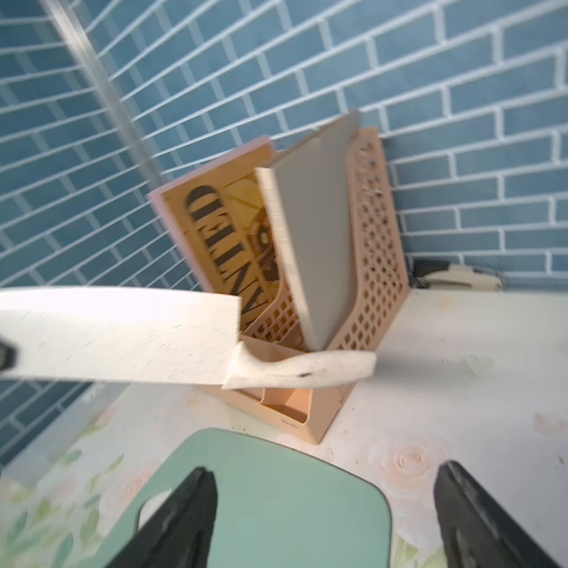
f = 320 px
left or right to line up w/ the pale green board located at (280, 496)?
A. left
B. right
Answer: A
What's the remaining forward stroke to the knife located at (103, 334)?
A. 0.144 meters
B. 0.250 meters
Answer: A
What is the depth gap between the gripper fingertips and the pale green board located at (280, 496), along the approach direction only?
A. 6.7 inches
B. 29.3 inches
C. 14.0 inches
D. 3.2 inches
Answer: A
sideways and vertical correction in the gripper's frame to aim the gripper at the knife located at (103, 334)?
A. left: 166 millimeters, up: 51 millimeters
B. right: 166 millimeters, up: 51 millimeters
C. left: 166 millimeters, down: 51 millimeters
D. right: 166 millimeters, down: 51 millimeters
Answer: C
